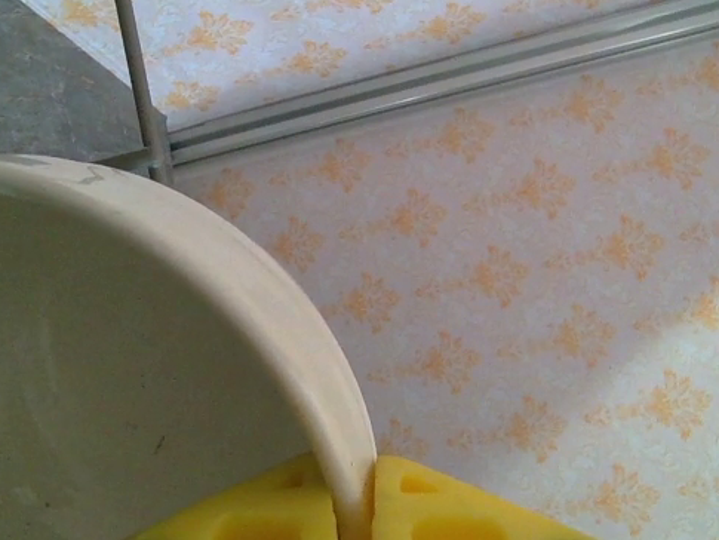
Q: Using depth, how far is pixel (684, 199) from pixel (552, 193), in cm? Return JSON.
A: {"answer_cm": 11.6}
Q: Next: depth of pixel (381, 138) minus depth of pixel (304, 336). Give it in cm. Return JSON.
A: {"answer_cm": 50.2}
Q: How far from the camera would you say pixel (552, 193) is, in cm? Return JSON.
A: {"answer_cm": 54.7}
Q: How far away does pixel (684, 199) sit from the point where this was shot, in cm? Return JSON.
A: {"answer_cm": 52.4}
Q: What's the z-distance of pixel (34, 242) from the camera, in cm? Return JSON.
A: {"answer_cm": 10.4}
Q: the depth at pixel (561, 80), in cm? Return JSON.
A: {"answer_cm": 55.9}
